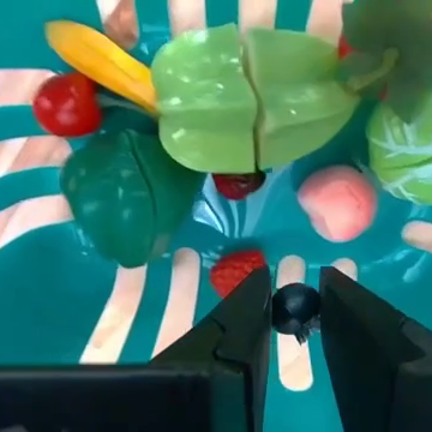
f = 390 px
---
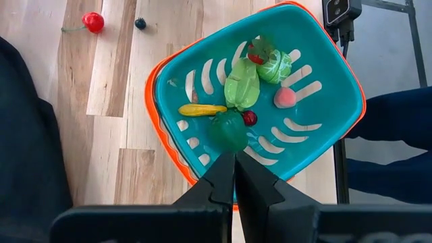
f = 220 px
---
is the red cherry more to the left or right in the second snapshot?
Left.
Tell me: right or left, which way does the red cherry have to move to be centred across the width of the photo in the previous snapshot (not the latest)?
Right.
